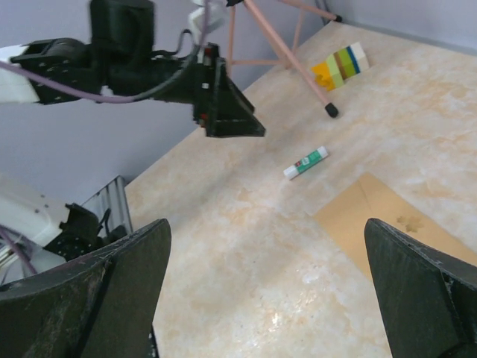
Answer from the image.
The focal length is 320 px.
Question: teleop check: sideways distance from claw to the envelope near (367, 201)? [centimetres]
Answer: For the envelope near (367, 201): 13.8 centimetres to the right.

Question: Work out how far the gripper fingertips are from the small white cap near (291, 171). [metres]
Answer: 0.417 metres away.

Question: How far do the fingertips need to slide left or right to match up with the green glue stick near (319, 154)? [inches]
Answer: That's 3.1 inches to the right.

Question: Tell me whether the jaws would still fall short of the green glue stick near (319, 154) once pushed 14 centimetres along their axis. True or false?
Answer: True.

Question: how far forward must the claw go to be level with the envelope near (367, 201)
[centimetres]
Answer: 20.2 centimetres.

